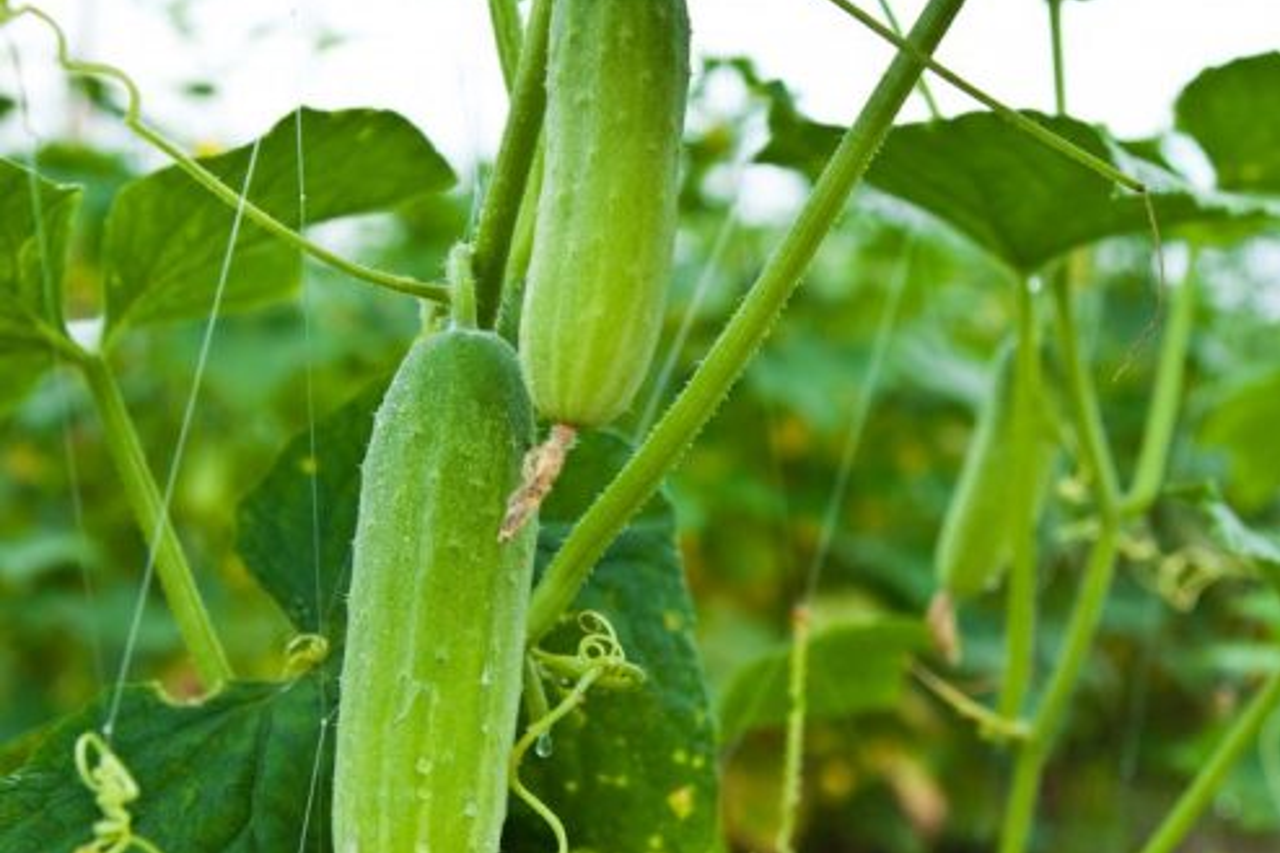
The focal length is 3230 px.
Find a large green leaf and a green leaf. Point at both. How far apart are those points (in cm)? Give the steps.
Large green leaf: pixel (592, 755), depth ≈ 71.5 cm
Green leaf: pixel (1009, 180), depth ≈ 82.5 cm
Gap in the image plane ≈ 16.9 cm
Depth gap = 82.5 - 71.5 = 11.0 cm
Total distance = √(gap in the image plane² + depth gap²) = √(16.9² + 11.0²) = 20.2 cm
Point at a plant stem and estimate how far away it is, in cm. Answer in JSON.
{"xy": [763, 291], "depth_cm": 62.3}
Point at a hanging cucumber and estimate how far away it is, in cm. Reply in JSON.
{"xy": [434, 646], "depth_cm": 58.1}
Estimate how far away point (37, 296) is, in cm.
72.5
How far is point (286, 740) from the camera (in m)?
0.673
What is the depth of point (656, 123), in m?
0.595
